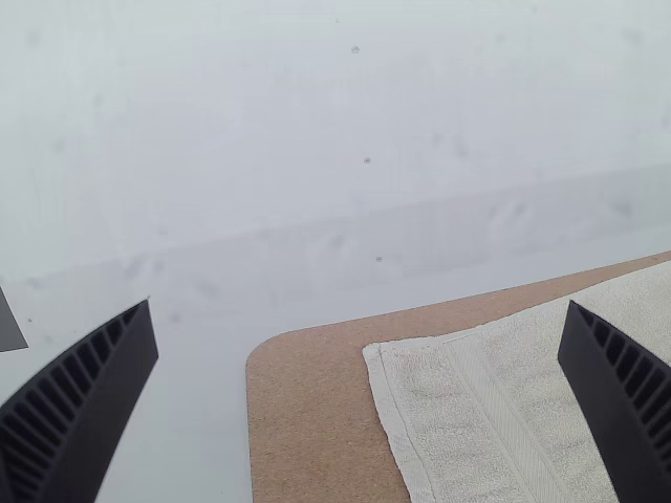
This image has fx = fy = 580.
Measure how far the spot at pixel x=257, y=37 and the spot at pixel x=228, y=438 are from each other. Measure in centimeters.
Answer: 47.0
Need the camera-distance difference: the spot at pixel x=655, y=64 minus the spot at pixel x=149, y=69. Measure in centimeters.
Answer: 9.9
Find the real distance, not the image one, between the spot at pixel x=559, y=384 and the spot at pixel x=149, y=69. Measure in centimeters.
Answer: 56.6
